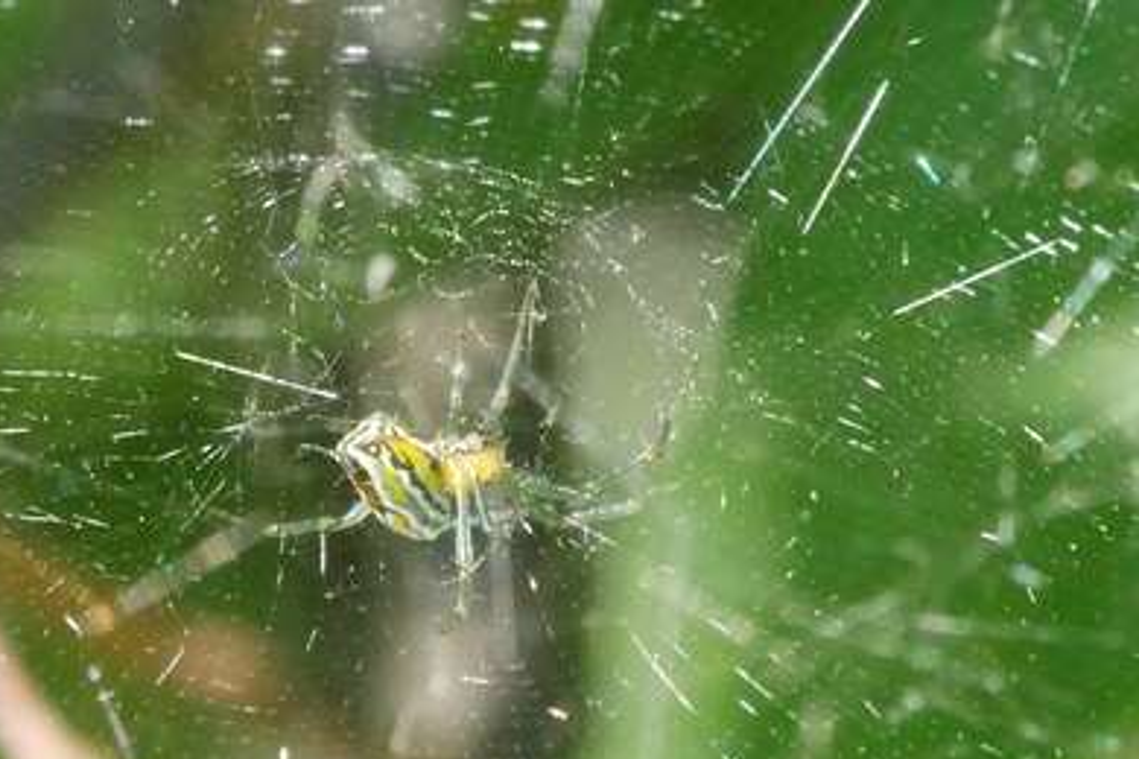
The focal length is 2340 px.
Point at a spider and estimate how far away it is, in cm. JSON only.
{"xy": [407, 494], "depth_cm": 9.3}
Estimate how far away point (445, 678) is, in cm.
9.8
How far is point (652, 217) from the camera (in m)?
0.09
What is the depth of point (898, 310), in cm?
8.5
